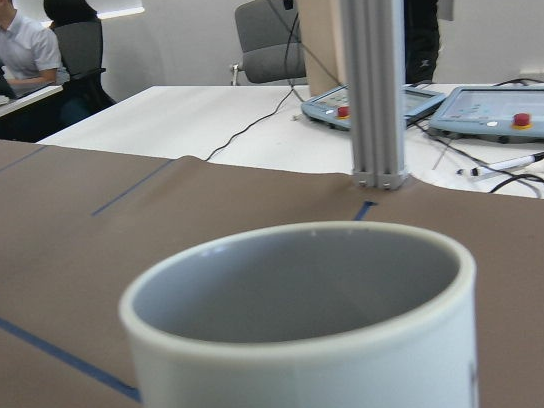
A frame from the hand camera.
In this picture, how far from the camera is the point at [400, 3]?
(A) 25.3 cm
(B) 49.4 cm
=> B
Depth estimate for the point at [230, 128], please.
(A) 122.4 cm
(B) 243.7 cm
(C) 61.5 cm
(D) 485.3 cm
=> A
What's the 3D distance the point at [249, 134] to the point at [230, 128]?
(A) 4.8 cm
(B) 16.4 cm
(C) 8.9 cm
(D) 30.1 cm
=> C
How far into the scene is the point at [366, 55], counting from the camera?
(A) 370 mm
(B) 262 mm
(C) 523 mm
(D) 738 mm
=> C
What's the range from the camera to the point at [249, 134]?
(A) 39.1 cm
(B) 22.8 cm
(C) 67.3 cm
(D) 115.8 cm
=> D
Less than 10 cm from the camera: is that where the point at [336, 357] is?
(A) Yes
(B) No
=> A
